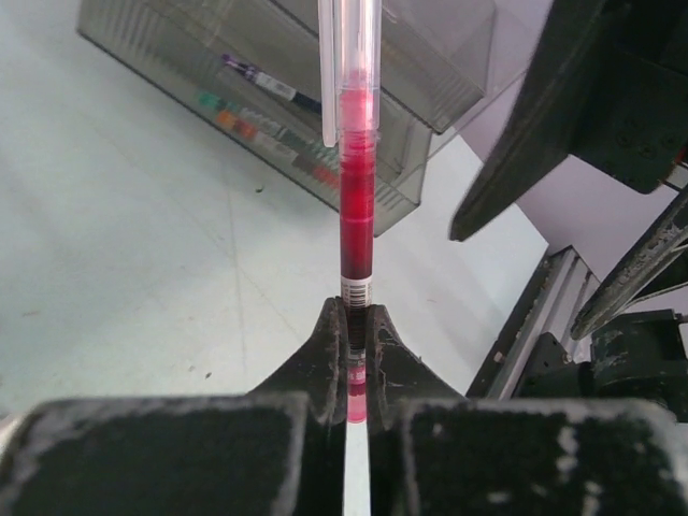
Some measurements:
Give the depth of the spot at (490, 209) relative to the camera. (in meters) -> It's 0.171 meters away.
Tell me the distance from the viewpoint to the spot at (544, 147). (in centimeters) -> About 17.2 centimeters from the camera.
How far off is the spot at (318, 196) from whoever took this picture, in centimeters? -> 33.9 centimeters, roughly.
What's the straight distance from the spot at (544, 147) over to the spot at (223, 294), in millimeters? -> Around 231 millimeters.
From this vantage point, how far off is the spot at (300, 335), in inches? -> It's 13.5 inches away.
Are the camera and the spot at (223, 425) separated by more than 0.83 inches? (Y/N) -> Y.
